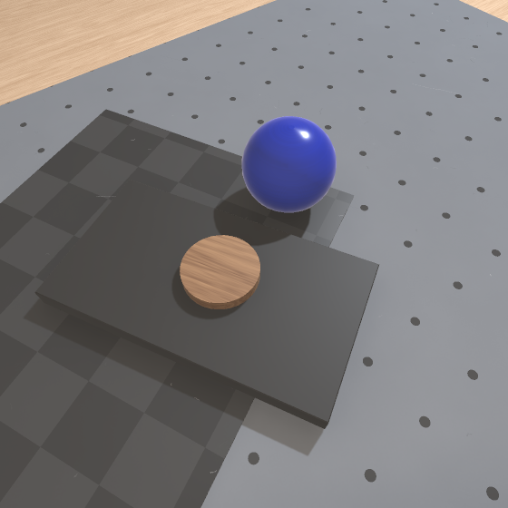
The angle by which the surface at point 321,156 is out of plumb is 41 deg.
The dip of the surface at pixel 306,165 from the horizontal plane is 50 deg.
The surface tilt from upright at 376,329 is 90 deg.
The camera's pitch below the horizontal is 56 deg.
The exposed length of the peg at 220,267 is 7 mm.
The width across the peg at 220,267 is 43 mm.
